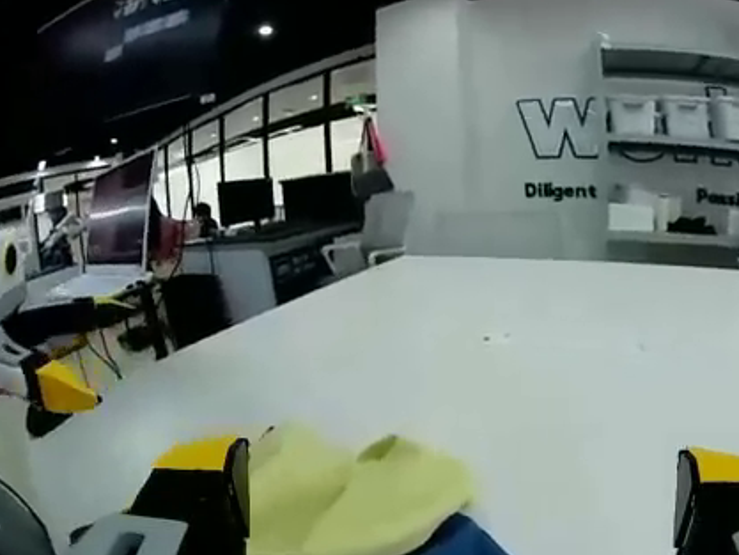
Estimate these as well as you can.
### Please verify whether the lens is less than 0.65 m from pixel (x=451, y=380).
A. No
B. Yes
B

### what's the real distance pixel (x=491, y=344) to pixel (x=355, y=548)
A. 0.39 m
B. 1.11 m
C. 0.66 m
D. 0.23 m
A

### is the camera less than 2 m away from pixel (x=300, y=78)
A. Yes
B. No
B

